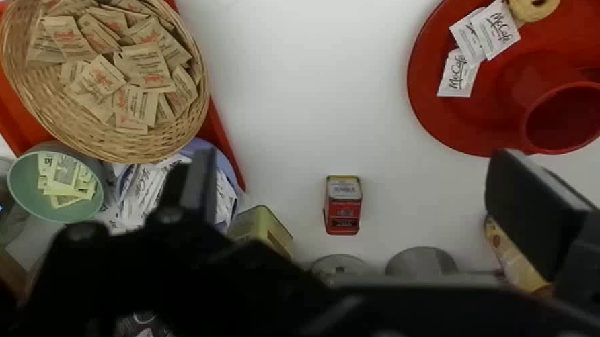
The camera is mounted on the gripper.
is the small red tin @ (343, 205) thinner than 23 mm across no
how long is the small red tin @ (343, 205) actually, not in the image 83 mm
Let me know the depth of the small red tin @ (343, 205). 651 mm
Estimate how far from the lens the white countertop @ (309, 74) is. 589 mm
